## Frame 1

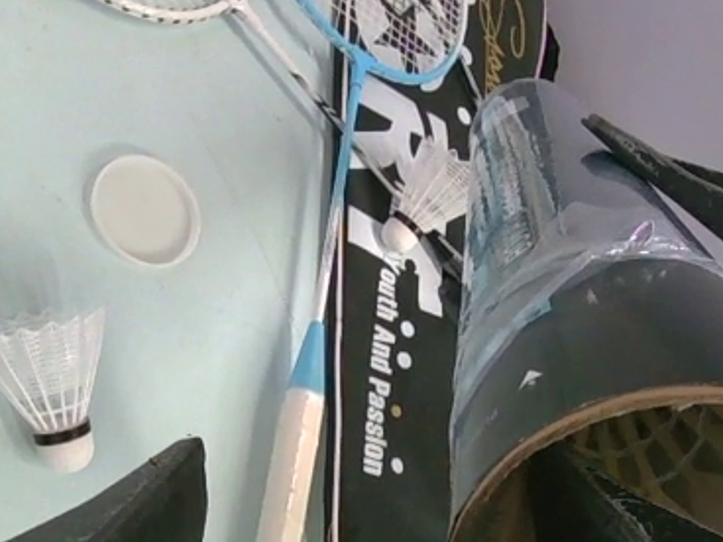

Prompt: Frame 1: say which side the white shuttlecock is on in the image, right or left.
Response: left

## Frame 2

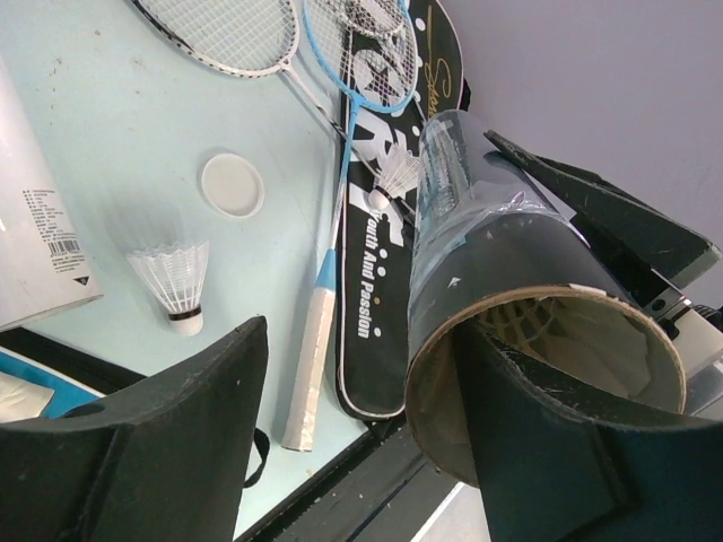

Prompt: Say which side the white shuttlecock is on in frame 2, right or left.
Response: left

